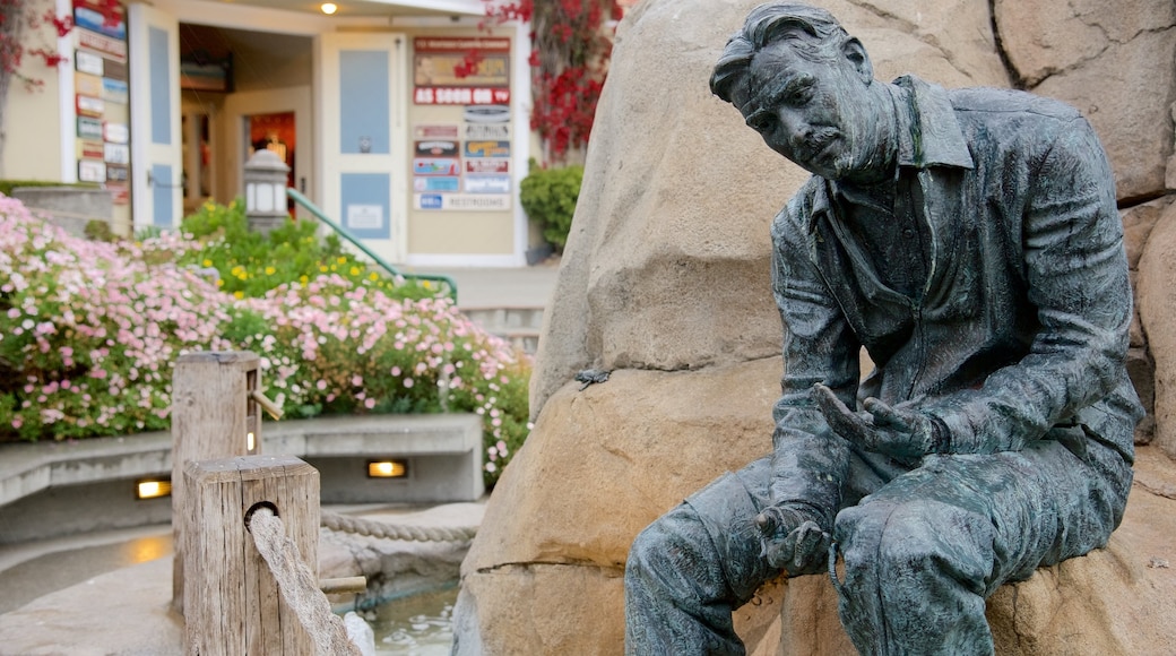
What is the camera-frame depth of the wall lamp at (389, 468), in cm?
742.2
